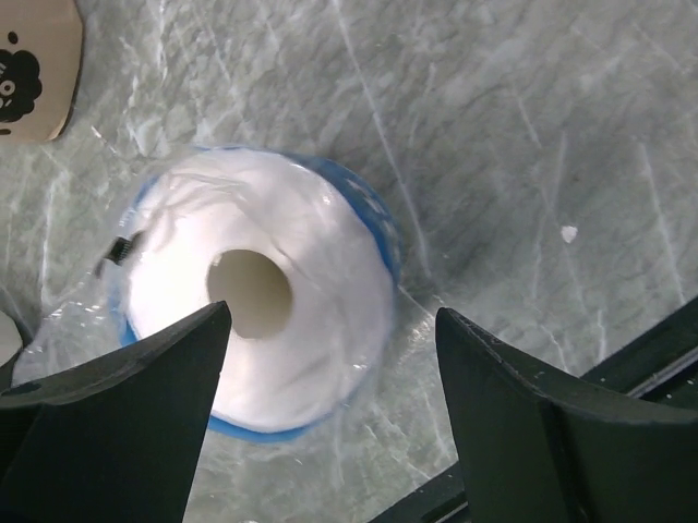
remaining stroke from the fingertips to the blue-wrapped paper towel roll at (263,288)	1.5 centimetres.
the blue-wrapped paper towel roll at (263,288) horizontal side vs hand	Left.
